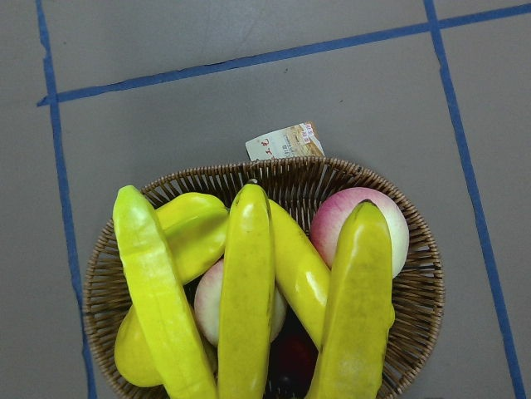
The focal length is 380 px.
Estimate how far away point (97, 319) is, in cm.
33.6
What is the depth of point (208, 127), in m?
0.390
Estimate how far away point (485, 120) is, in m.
0.385
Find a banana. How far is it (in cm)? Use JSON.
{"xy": [247, 287], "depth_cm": 26.7}
